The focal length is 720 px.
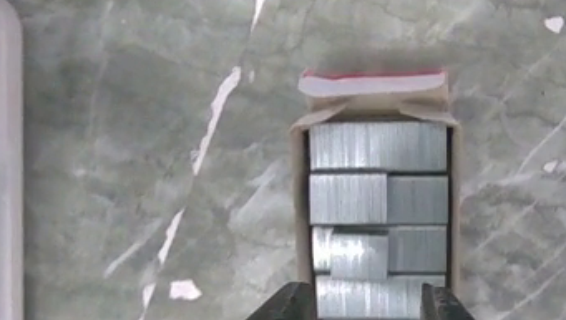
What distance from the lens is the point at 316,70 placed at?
0.19 metres

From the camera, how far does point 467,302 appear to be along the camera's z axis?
0.19 meters

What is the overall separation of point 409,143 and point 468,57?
1.03 inches

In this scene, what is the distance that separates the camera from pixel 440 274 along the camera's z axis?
182 mm

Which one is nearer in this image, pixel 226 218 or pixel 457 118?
pixel 457 118

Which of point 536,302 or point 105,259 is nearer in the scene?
point 536,302

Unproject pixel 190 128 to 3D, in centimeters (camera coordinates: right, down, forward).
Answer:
(-2.3, -0.8, 19.7)

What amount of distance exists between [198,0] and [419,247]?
0.08 metres

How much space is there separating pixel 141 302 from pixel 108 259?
1.5cm

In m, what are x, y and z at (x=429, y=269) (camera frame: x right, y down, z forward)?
(0.038, 0.028, 0.182)

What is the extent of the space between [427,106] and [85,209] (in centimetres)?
9.8

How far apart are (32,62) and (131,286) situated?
2.58 inches

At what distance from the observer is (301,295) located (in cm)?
15.2

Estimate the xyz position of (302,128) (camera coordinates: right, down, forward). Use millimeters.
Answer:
(6, -8, 187)

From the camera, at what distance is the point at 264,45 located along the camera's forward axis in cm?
18.8

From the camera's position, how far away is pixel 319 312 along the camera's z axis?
7.52 inches

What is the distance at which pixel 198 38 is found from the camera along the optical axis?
192 mm

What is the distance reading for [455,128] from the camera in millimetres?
177

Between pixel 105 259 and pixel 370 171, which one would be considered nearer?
pixel 370 171

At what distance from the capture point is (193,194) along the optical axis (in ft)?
0.66

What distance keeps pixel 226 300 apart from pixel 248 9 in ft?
0.26
